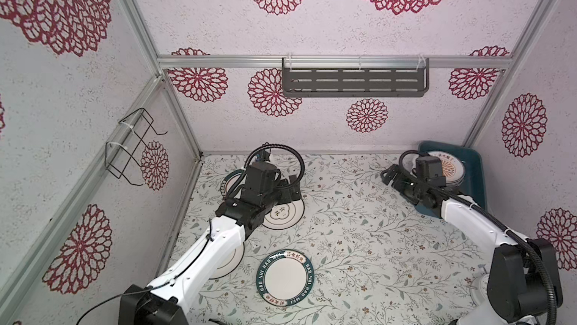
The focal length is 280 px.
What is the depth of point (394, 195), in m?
1.103
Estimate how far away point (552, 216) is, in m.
0.827
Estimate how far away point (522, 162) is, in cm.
94.9
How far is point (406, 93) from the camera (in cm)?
96.3
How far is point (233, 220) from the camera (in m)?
0.551
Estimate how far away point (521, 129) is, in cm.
95.4
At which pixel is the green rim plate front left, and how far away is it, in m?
(284, 269), 0.907 m
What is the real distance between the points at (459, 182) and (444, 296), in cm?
44.8
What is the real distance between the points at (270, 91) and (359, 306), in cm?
80.0
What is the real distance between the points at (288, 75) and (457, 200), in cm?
65.6
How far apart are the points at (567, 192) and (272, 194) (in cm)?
80.8
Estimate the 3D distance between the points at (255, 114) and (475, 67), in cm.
83.4
